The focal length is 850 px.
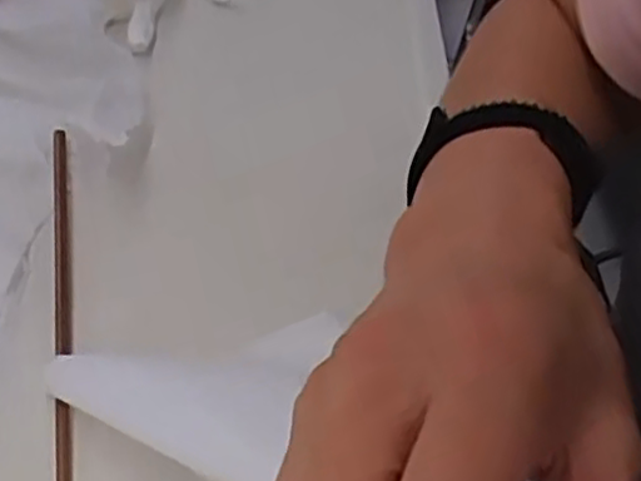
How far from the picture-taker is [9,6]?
20.02 inches

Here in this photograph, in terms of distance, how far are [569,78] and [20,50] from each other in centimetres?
31.2

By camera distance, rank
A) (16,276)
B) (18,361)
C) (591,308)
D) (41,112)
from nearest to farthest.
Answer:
(591,308), (18,361), (16,276), (41,112)

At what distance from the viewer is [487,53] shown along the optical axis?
375 millimetres

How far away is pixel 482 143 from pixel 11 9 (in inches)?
13.22

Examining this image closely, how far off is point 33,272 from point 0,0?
219 millimetres

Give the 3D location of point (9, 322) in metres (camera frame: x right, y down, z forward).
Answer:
(-0.136, 0.036, 0.361)

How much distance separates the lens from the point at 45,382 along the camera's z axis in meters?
0.34

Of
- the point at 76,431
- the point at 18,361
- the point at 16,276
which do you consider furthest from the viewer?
the point at 16,276

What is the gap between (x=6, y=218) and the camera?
1.310 feet

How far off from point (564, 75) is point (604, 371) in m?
0.19

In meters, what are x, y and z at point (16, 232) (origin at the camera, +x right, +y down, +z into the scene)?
(-0.146, -0.004, 0.396)

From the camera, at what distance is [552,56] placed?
14.51 inches

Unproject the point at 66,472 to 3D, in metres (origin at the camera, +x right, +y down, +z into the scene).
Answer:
(-0.095, 0.088, 0.312)

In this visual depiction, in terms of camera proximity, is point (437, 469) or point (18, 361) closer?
point (437, 469)

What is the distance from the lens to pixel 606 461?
19.9 centimetres

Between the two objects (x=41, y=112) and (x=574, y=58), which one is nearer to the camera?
(x=574, y=58)

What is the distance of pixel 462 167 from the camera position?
11.84 inches

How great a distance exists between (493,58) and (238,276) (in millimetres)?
385

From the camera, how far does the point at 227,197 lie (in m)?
0.66

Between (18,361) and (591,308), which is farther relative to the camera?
(18,361)

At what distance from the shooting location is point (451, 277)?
0.705 feet

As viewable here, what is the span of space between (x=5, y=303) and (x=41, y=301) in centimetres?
1.6
